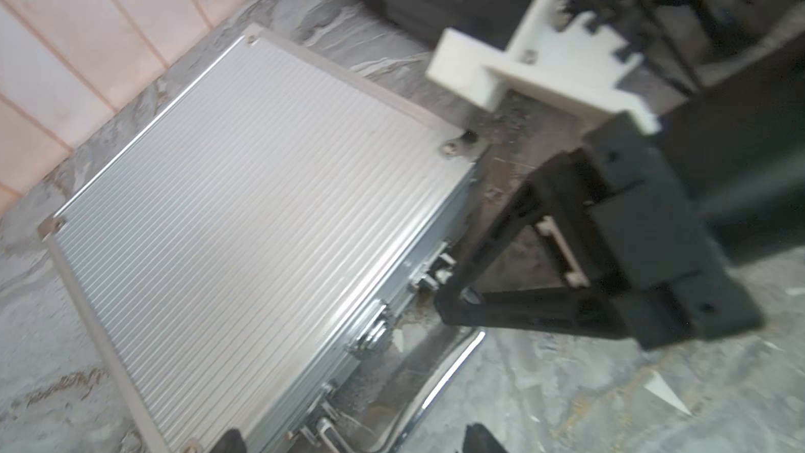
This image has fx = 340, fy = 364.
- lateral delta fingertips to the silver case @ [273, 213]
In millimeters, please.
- 46 mm to the left
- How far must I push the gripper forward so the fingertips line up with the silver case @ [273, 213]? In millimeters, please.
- 118 mm
